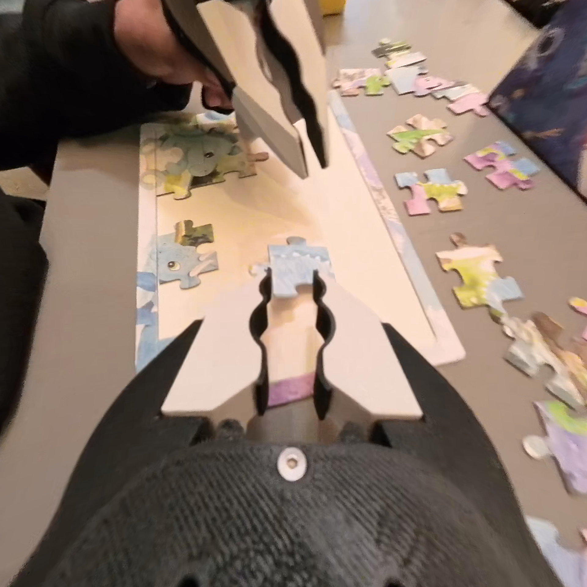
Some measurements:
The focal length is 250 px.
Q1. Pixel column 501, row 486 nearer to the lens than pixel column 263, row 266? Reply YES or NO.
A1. YES.

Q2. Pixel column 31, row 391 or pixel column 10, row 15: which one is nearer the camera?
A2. pixel column 31, row 391

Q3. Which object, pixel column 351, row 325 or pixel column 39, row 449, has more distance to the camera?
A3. pixel column 39, row 449

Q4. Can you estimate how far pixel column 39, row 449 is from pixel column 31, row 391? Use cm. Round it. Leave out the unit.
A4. 4

